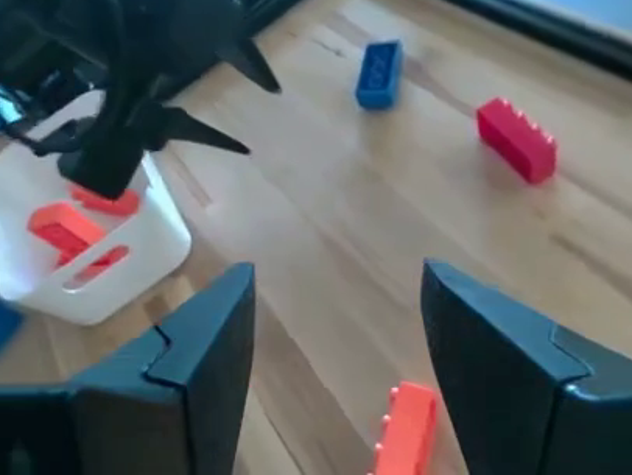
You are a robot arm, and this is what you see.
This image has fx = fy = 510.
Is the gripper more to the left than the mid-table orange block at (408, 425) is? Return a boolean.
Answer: true
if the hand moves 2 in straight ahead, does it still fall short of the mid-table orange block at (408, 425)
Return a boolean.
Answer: true
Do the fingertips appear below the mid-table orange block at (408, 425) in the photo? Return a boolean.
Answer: false
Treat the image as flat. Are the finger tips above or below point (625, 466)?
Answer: above
